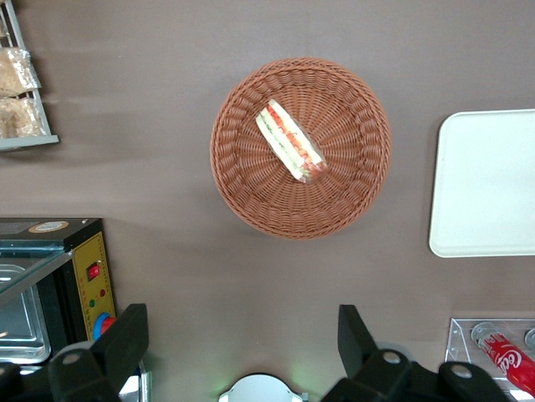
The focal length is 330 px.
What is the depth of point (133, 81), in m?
0.561
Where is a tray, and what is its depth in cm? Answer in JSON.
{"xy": [490, 183], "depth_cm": 57.8}
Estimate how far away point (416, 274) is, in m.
0.634
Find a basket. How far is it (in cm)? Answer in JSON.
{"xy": [242, 180], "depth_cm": 58.5}
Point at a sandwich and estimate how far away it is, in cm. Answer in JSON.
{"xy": [290, 141], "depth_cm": 48.0}
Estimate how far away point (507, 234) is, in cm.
60.1
